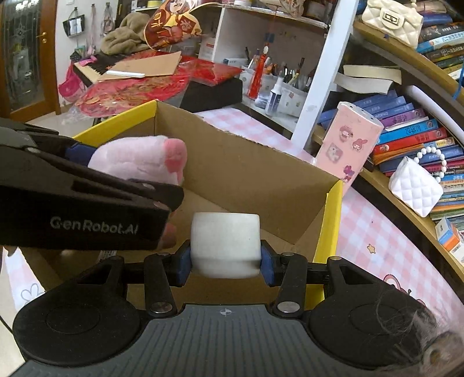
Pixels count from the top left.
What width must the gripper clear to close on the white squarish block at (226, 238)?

about 40 mm

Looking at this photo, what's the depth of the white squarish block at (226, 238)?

about 118 mm

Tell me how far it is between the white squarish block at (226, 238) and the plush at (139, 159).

about 68 mm

